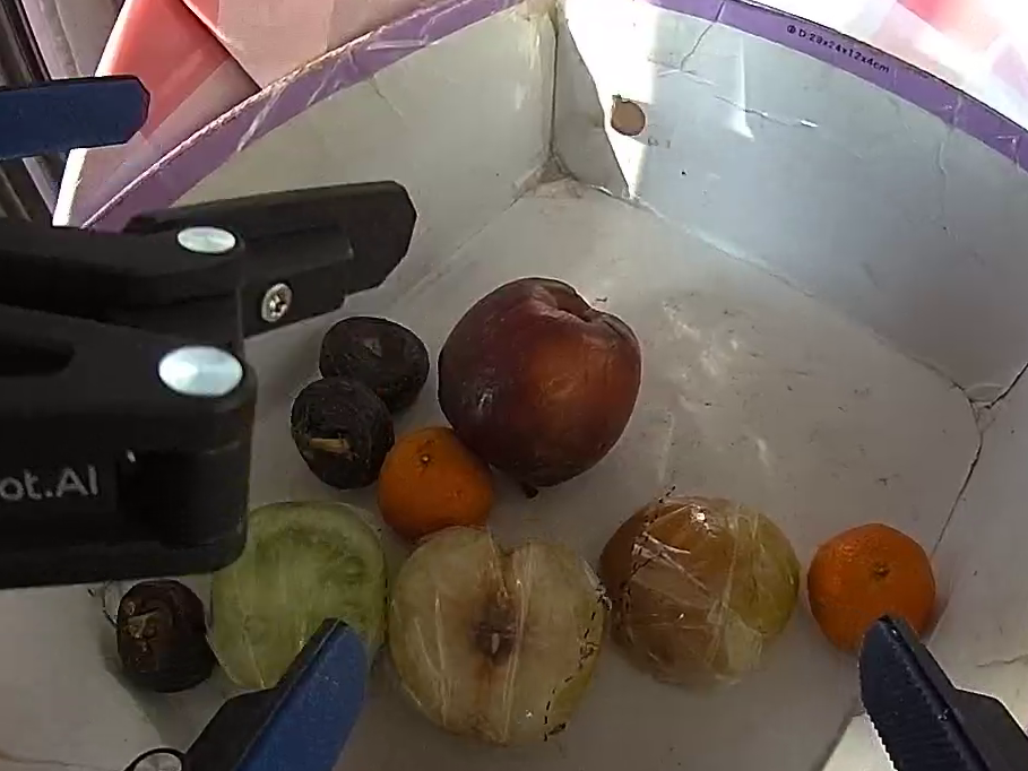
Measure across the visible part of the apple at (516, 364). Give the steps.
True size ≈ 6.4 cm
Endpoints: (458, 322), (619, 437)
Size in the image = √((619 - 458)² + (437 - 322)²) = 198 px
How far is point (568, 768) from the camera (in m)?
0.195
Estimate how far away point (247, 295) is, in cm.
7.5
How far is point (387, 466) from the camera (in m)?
0.213
